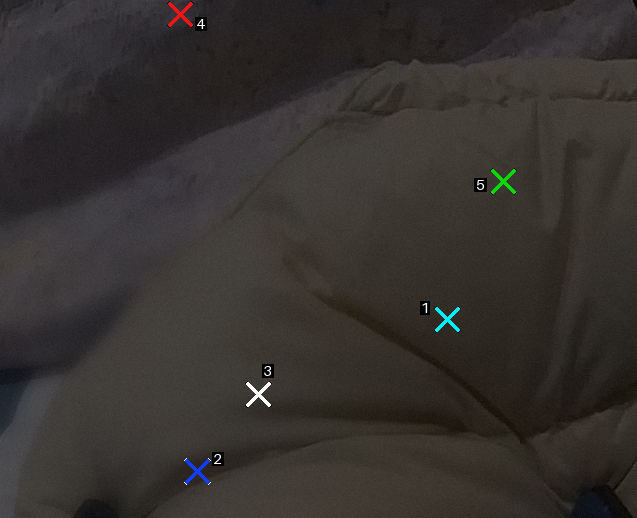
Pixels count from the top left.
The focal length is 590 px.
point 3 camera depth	92 mm
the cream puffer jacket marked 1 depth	97 mm
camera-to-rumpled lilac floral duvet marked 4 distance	206 mm
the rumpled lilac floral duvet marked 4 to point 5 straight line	160 mm
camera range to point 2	92 mm
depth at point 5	97 mm
